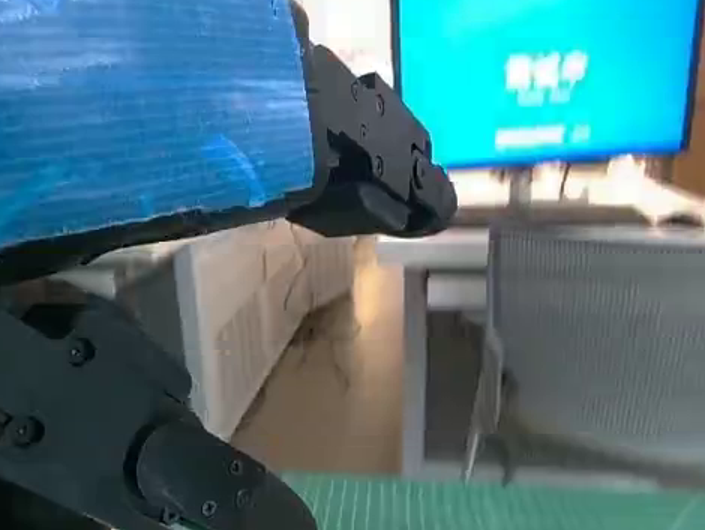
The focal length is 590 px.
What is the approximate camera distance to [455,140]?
1.194 meters

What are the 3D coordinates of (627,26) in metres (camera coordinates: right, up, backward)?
(0.510, 0.442, -1.169)

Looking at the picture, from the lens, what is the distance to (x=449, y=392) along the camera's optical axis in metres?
1.529

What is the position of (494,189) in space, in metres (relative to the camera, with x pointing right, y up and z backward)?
(0.354, 0.186, -1.533)

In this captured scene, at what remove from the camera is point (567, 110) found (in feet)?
3.926

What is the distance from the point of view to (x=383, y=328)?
287.9 centimetres

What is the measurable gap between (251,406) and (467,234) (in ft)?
3.842

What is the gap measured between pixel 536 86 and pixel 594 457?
694mm

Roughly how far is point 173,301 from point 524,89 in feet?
3.111

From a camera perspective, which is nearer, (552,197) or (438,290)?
(438,290)

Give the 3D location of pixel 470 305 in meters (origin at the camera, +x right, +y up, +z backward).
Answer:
(0.220, -0.078, -1.127)

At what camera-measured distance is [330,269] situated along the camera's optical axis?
10.764ft

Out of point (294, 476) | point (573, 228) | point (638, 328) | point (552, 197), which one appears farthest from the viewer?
point (552, 197)

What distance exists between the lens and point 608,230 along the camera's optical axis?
3.580ft

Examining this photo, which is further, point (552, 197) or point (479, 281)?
point (552, 197)

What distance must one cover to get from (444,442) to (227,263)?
2.635 feet

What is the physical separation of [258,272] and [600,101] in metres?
1.231

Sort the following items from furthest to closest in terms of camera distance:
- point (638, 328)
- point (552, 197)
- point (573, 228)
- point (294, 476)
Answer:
point (552, 197) > point (573, 228) > point (638, 328) > point (294, 476)

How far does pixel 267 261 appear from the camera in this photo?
217.6 centimetres

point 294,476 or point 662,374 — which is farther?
point 662,374

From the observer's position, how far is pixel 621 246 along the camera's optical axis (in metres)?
0.929

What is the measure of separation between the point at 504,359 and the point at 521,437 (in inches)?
6.60

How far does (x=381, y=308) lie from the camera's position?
3.179 meters
